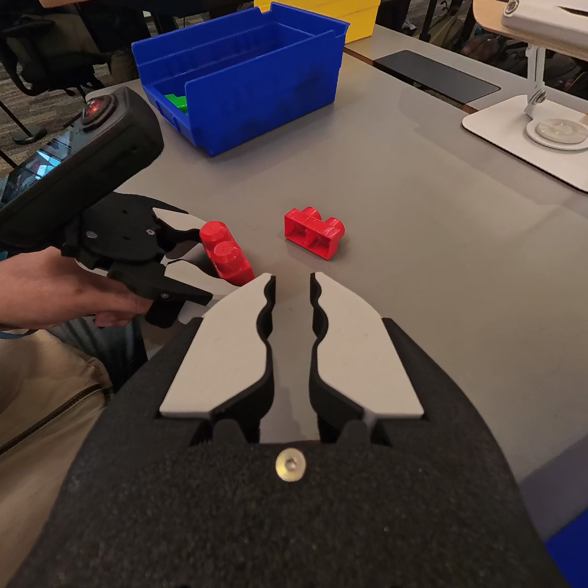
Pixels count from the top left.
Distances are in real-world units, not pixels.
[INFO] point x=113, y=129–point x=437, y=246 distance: 30.1 cm
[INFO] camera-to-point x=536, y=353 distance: 21.6 cm
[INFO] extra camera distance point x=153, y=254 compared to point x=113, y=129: 6.6 cm
